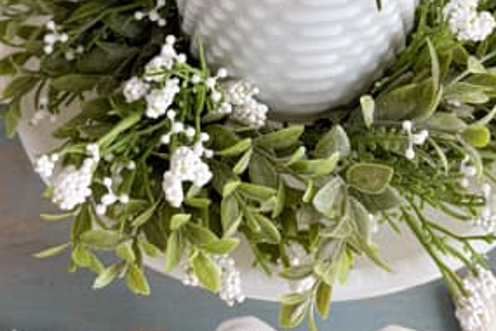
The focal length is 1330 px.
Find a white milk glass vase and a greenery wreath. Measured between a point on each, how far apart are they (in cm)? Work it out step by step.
White milk glass vase: pixel (301, 23), depth ≈ 62.6 cm
Greenery wreath: pixel (267, 173), depth ≈ 66.5 cm
Offset in the image plane ≈ 7.6 cm
Depth offset = 66.5 − 62.6 = 3.9 cm
Straight-line distance = √(offset in the image plane² + depth offset²) = √(7.6² + 3.9²) = 8.5 cm
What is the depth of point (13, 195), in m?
0.853
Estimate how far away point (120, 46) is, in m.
0.724
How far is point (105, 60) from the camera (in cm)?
72.2
